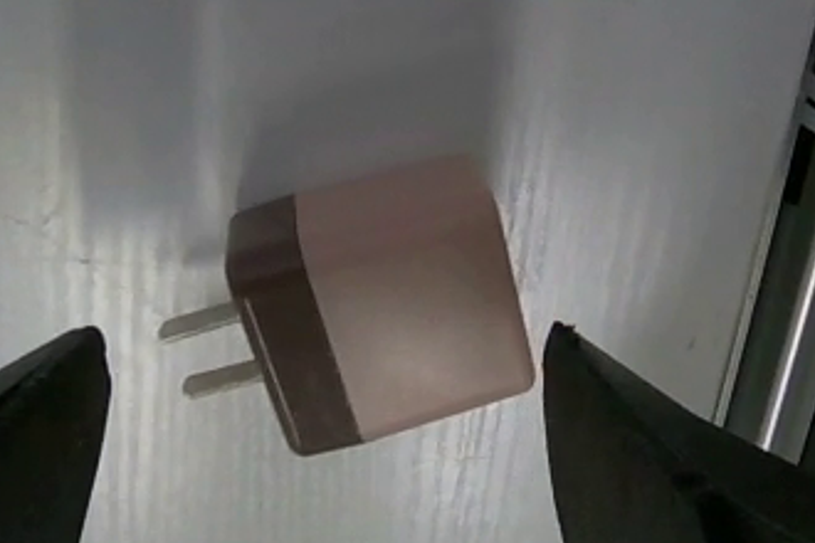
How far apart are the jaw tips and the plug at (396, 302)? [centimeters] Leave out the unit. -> 1.7
